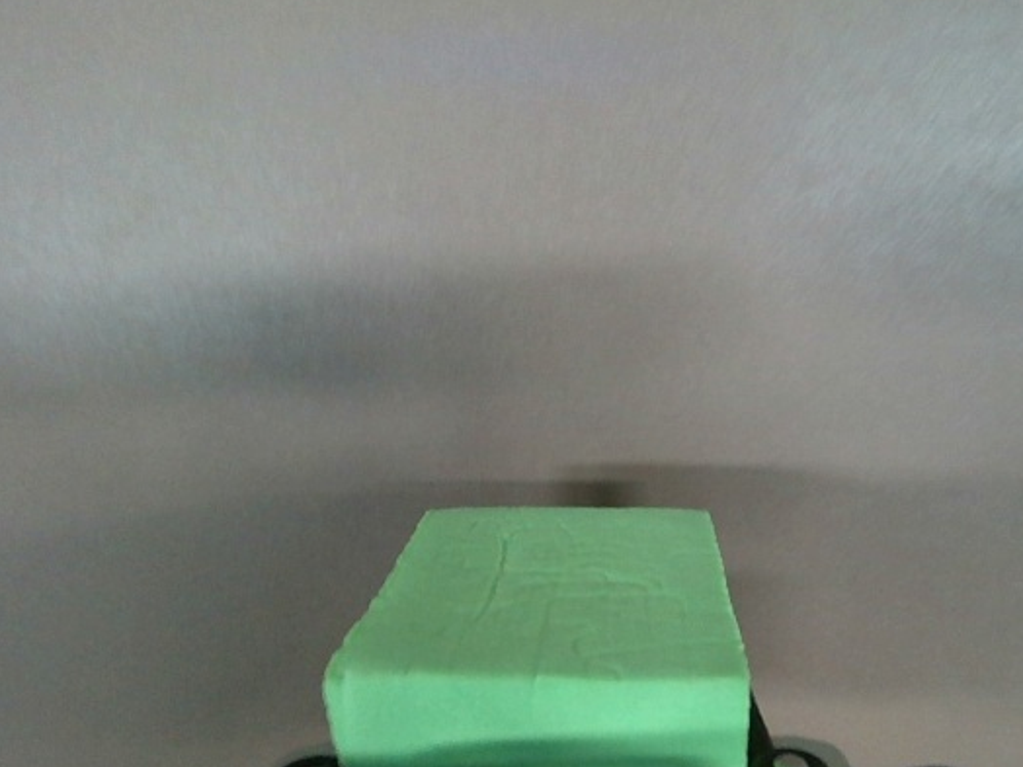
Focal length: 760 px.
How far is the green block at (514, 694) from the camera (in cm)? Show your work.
True span ~ 5.8 cm
Endpoints: (325, 694), (748, 694)
Apparent span = 748 - 325 = 423 px
Depth = focal length * true span / apparent span = 760 * 5.8 / 423 = 10.4 cm
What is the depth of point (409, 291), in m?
0.185
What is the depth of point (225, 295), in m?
0.188
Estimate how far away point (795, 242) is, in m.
0.176
